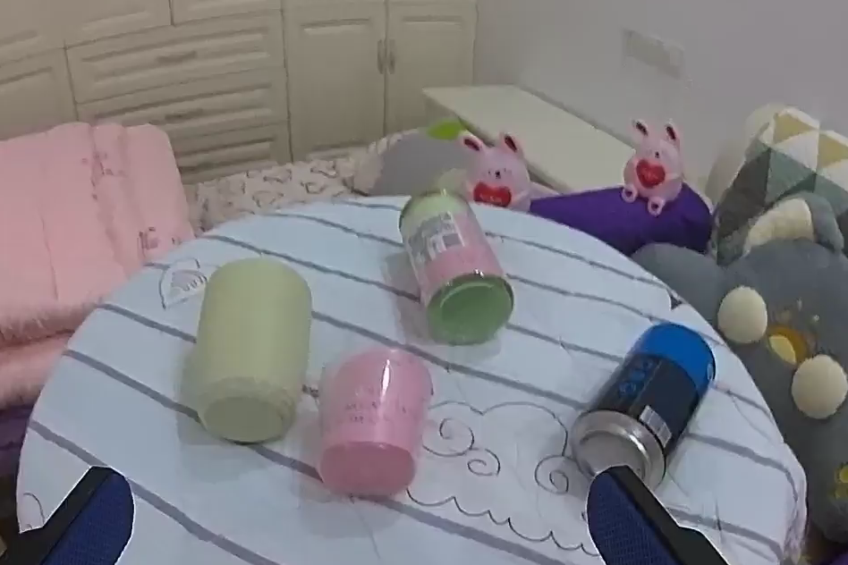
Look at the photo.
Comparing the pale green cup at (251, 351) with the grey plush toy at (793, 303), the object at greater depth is the grey plush toy.
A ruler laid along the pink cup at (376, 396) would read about 0.086 m.
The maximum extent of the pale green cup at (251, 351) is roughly 0.123 m.
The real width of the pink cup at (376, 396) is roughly 0.057 m.
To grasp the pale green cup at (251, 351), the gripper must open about 0.071 m.
